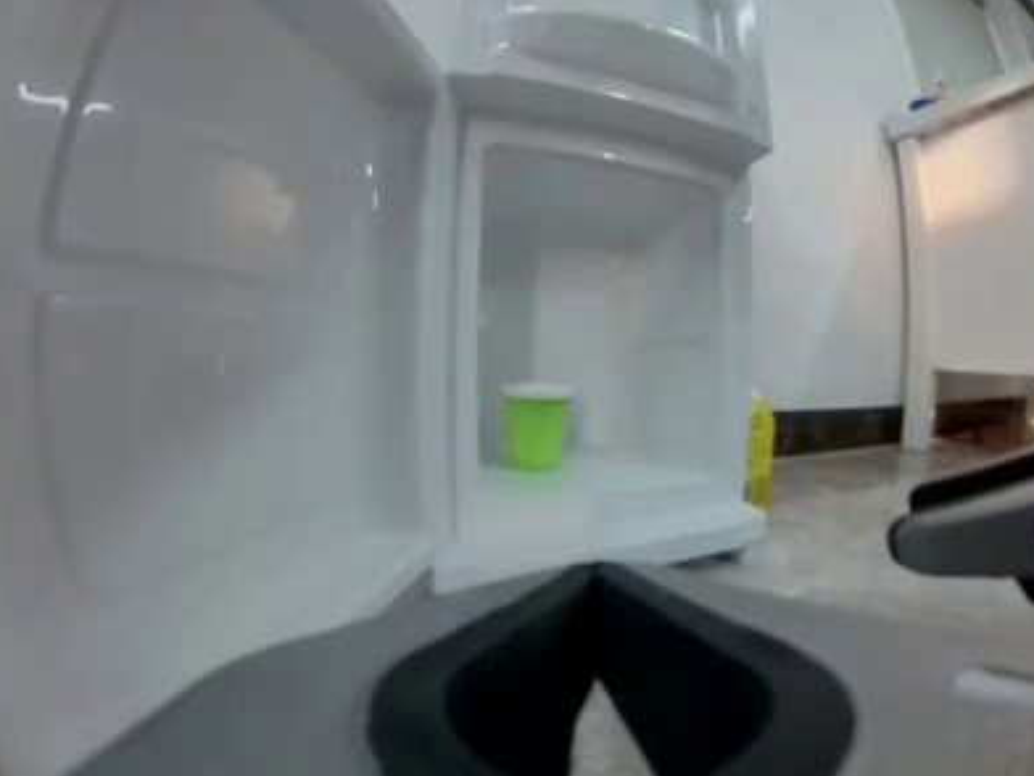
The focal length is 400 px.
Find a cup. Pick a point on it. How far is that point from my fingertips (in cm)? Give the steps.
Where the fingertips would meet: at (605, 550), depth ≈ 11.0 cm
Cup: at (536, 428), depth ≈ 36.6 cm
Forward = object depth - fingertip depth = 36.6 - 11.0 = 25.6 cm
Right of the fingertips ≈ -4.6 cm
Down from the fingertips ≈ 0.4 cm
Straight-line distance = √(forward² + right² + down²) = √(25.6² + (-4.6)² + 0.4²) = 26.0 cm
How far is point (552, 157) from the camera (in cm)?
31.3
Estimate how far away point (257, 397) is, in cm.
15.0
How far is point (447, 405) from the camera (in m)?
0.274
